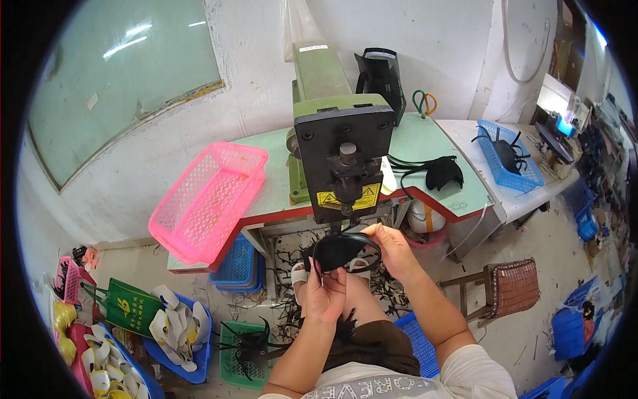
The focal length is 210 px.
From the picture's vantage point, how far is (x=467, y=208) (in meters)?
0.49

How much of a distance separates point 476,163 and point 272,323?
4.187ft

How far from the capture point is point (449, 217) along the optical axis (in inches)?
19.52

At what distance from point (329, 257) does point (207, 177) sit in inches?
21.20

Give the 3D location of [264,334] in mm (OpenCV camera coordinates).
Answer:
(-331, 698, 826)

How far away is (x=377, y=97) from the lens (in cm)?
15.1

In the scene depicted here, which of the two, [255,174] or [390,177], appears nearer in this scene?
[390,177]

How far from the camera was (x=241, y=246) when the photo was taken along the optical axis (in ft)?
3.93

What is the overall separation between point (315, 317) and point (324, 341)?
53 millimetres

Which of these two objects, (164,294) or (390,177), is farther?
(164,294)

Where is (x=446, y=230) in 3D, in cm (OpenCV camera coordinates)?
(76.8, 22.3, 118.6)

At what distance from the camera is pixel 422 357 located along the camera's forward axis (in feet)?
1.21

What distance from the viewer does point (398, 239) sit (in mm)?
330

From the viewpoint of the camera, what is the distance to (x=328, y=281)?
1.120 feet

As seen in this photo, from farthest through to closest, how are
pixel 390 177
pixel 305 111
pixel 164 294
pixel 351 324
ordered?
pixel 164 294 > pixel 351 324 > pixel 390 177 > pixel 305 111

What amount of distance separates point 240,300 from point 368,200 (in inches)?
48.99

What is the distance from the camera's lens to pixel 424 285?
0.31 metres

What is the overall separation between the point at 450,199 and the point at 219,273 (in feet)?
4.26

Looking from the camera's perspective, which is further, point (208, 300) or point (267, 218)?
point (208, 300)

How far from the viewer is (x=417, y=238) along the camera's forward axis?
117.9 centimetres

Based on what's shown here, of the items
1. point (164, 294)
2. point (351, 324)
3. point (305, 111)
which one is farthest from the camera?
point (164, 294)

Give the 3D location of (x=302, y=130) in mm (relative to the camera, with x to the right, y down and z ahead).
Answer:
(-20, -47, 141)

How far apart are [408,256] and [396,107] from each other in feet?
1.69
